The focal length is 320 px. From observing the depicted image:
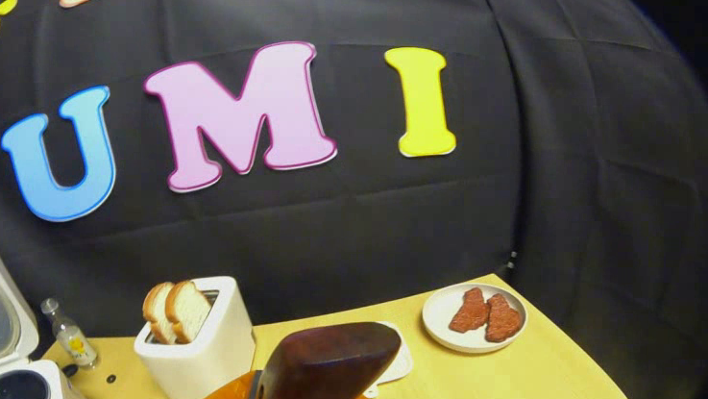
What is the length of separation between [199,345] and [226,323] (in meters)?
0.074

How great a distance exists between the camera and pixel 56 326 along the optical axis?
0.325 meters

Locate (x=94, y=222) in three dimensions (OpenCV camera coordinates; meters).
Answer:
(-0.555, 0.039, 0.489)

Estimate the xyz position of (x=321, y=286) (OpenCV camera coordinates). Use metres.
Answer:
(-0.072, 0.230, 0.694)

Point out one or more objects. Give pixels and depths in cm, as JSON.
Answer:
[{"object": "dark wooden spoon", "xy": [318, 378], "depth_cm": 5.5}]

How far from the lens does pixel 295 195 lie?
0.633m

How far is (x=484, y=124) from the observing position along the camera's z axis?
2.469 feet

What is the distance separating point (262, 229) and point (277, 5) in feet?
1.893

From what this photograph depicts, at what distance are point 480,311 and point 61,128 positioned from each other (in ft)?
3.172

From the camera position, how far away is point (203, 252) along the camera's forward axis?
1.937 ft

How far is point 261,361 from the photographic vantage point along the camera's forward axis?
0.452 m

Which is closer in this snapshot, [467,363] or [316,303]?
[467,363]

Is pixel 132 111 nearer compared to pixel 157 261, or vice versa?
pixel 132 111

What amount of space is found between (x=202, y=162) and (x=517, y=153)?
0.833m

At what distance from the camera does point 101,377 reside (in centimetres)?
34.8

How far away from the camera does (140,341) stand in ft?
0.963

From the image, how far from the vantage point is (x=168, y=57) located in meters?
0.486

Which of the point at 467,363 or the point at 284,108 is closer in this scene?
the point at 467,363
